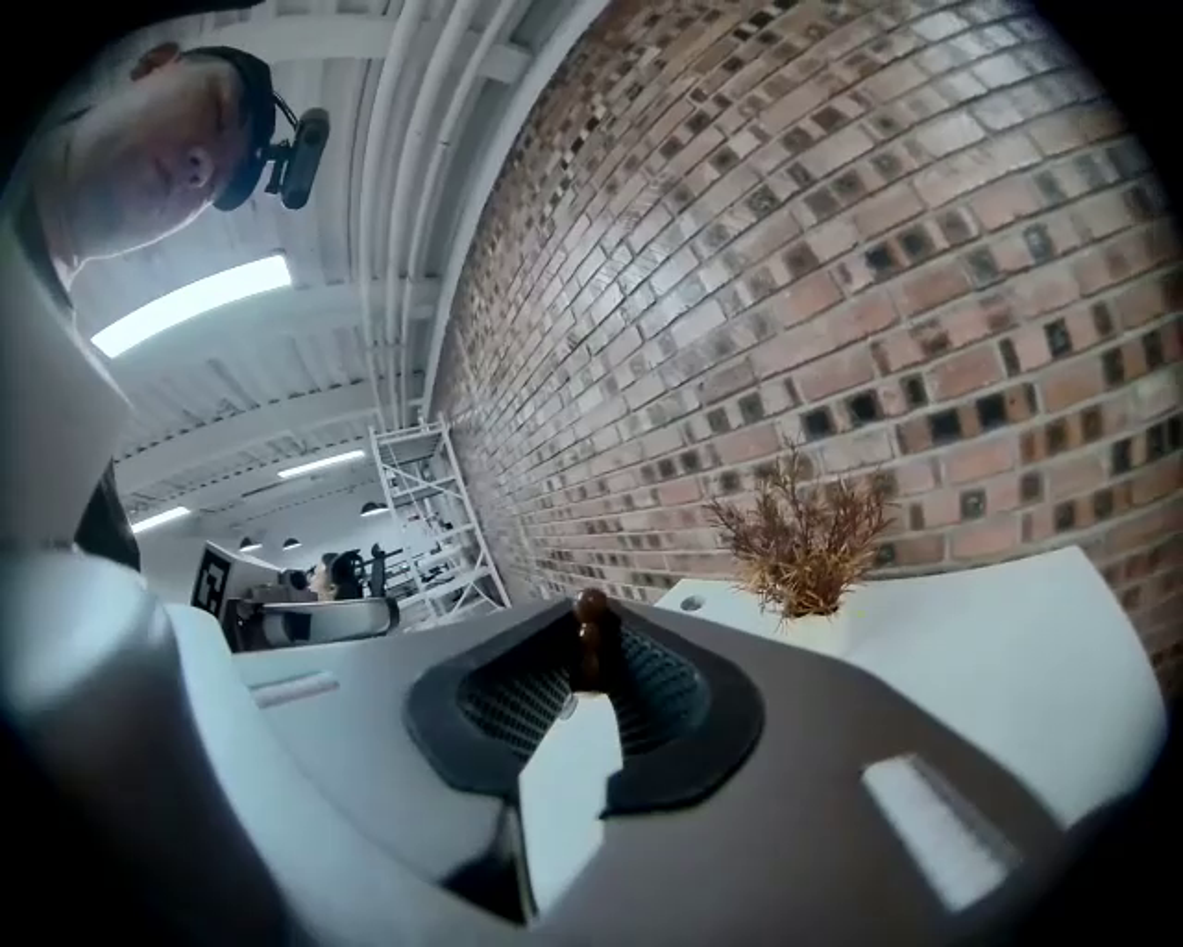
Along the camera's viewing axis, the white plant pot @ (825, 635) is 25.5 cm out.
